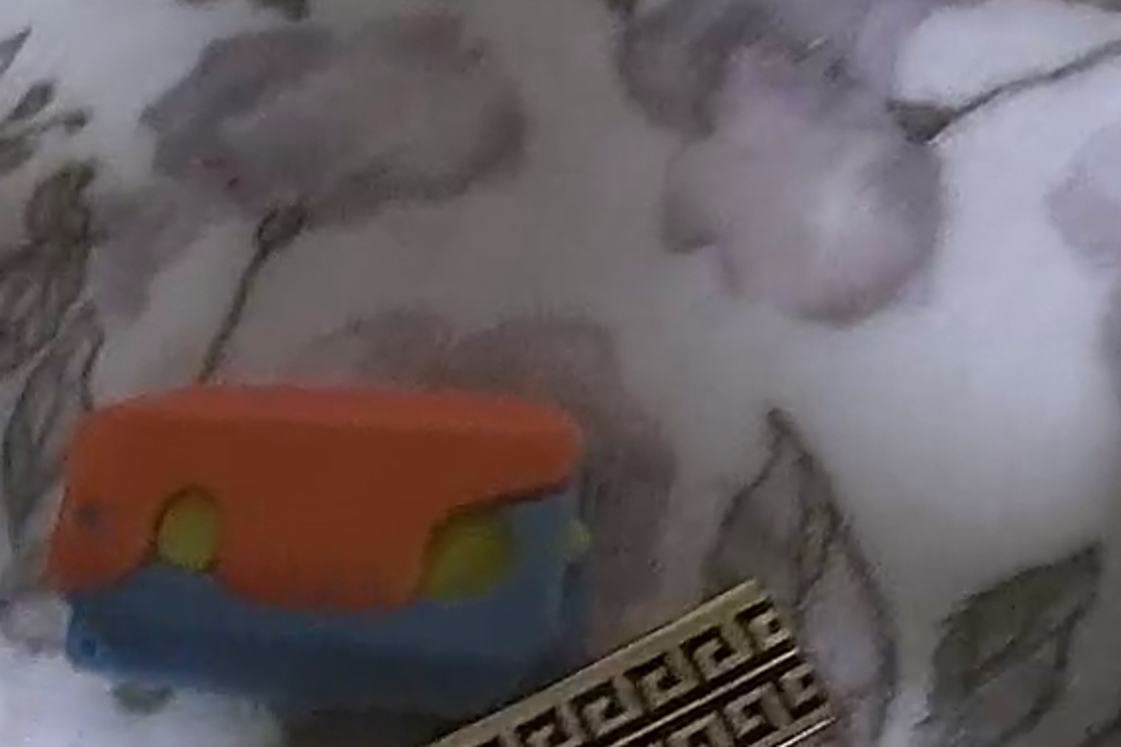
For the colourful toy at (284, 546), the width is 4.1 centimeters.
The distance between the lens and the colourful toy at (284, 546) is 14.8 centimeters.
